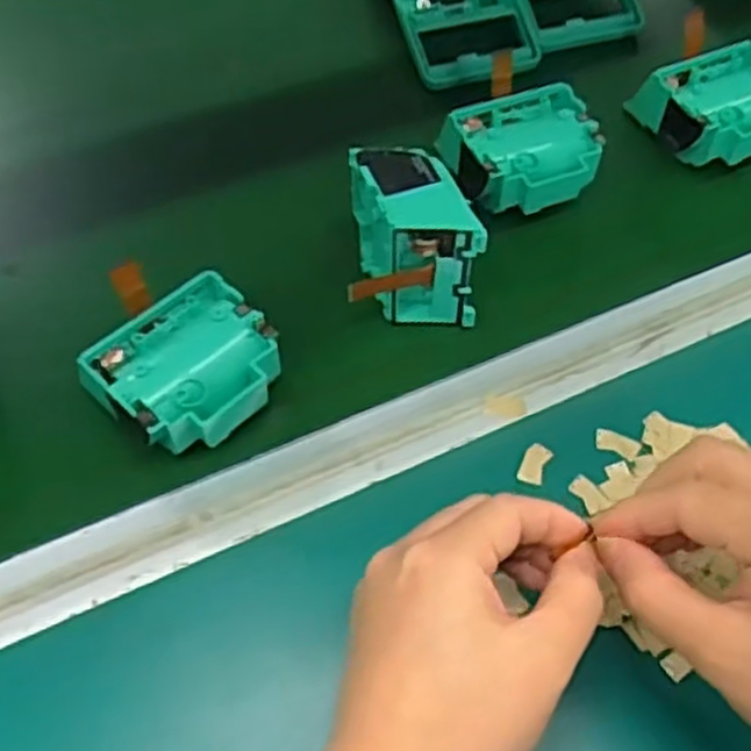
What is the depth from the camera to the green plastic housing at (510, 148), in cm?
49.9
